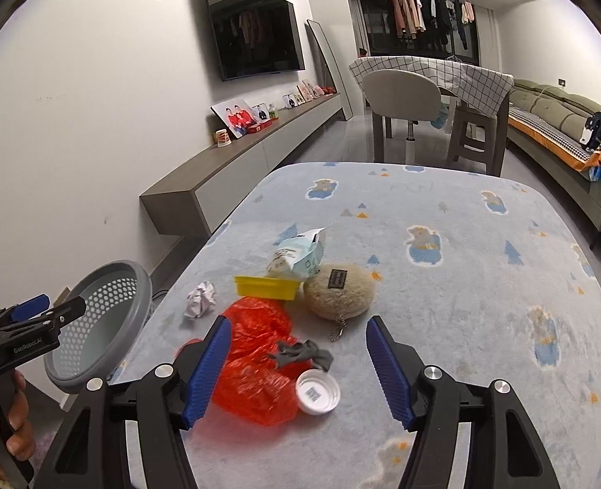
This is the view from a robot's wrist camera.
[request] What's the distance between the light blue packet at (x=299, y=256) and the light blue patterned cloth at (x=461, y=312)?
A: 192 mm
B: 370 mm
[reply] A
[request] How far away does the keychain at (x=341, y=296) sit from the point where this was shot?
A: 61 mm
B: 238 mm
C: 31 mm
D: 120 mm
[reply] B
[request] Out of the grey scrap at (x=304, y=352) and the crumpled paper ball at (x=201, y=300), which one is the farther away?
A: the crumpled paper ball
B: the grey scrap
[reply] A
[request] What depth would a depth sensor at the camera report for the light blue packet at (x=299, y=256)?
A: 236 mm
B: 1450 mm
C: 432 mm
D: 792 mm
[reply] A
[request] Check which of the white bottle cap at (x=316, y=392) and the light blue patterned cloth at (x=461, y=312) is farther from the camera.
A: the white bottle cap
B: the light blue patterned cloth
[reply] B
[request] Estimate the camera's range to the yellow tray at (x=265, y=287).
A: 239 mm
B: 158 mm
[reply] A
